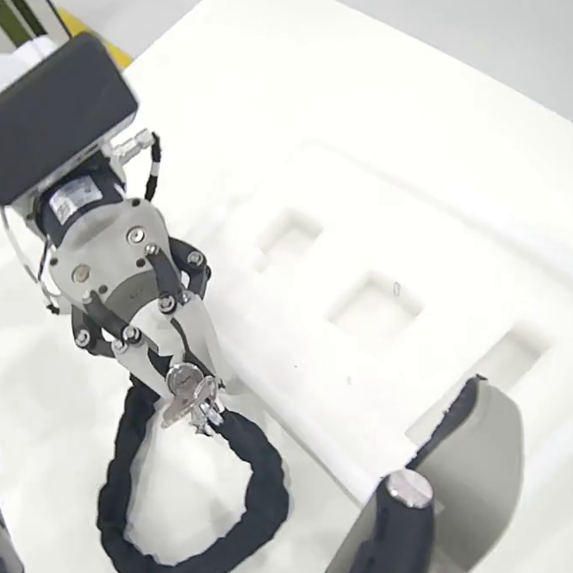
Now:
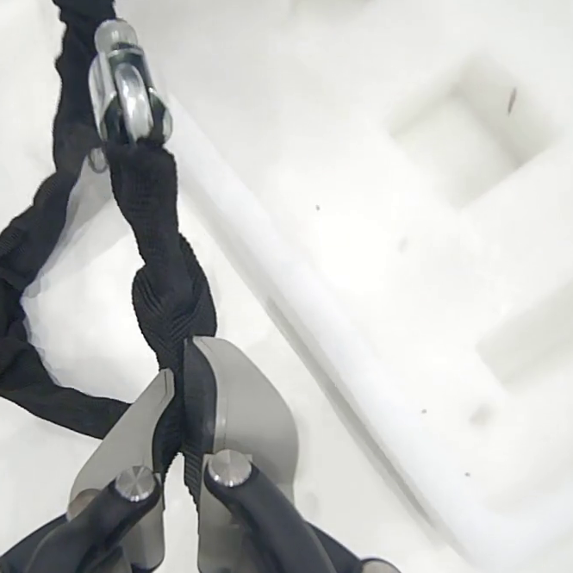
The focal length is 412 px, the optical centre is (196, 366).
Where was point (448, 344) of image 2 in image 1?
[388, 433]
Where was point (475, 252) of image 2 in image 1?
[393, 376]
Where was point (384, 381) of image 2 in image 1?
[353, 462]
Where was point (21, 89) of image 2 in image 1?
hidden
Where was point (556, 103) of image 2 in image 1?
[425, 280]
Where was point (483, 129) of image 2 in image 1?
[386, 302]
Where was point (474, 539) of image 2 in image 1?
hidden
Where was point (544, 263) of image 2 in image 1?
[436, 374]
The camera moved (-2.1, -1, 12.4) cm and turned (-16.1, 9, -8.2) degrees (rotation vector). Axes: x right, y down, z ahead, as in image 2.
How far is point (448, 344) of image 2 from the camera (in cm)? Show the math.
In image 1: (388, 433)
Lens distortion: too large to triangulate
Estimated depth ≈ 16.0 cm
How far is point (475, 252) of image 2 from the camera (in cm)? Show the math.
In image 1: (393, 376)
Lens distortion: too large to triangulate
Estimated depth ≈ 16.0 cm
